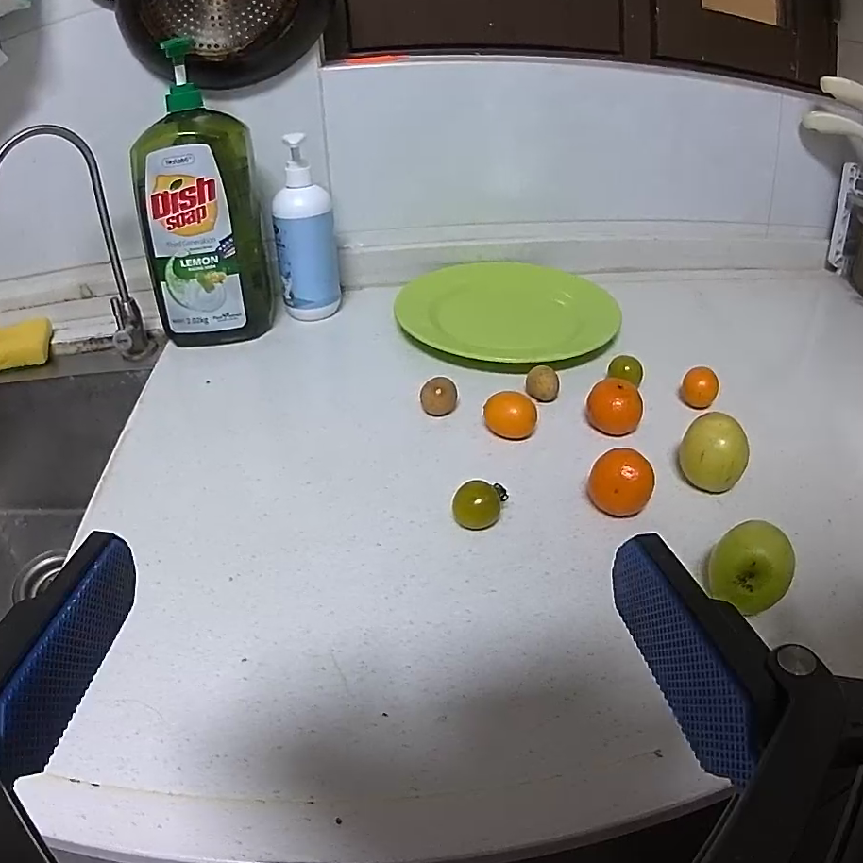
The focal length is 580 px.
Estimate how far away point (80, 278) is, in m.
0.635
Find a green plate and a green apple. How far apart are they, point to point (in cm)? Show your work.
Green plate: pixel (482, 313), depth ≈ 56.9 cm
Green apple: pixel (750, 567), depth ≈ 23.4 cm
Offset across the image ≈ 17.6 cm
Depth offset = 56.9 - 23.4 = 33.5 cm
Total distance = √(offset across the image² + depth offset²) = √(17.6² + 33.5²) = 37.8 cm
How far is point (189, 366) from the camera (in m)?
0.523
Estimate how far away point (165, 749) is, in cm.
21.4
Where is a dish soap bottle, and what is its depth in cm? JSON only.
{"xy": [194, 176], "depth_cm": 46.8}
